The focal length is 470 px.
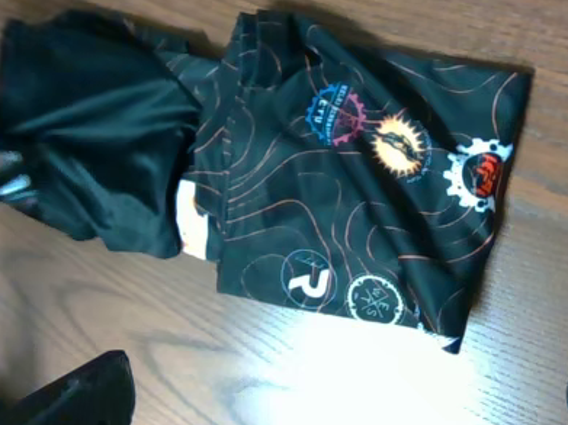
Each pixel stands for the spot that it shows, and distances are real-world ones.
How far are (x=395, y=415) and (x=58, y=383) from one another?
30.2 cm

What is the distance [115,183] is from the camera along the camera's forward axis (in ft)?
1.32

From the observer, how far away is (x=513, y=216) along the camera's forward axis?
28.0cm

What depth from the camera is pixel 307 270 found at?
1.112 feet

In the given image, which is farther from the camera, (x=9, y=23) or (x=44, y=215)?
(x=9, y=23)

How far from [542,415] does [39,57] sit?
0.48 meters

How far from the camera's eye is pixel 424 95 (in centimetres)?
29.4

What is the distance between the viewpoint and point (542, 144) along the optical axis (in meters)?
0.27

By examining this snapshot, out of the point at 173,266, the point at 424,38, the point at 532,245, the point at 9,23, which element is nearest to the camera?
the point at 532,245

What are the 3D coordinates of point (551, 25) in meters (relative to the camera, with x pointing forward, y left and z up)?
(0.260, -0.158, 0.111)

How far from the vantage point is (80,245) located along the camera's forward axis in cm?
48.0

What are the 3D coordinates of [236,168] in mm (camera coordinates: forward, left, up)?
(354, 33, 32)

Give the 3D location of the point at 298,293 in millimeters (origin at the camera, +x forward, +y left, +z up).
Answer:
(347, -12, -60)

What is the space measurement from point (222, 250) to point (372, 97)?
0.17m

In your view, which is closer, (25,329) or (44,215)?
(44,215)

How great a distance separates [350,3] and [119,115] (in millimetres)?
209

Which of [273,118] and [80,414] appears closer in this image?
[80,414]

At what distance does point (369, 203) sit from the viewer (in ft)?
0.99

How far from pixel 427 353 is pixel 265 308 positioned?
0.434 ft

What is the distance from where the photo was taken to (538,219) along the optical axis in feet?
0.90

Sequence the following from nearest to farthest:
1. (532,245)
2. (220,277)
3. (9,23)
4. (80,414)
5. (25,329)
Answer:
(80,414) < (532,245) < (220,277) < (9,23) < (25,329)

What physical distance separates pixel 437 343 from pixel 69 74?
36.6 centimetres

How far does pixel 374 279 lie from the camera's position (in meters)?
0.31
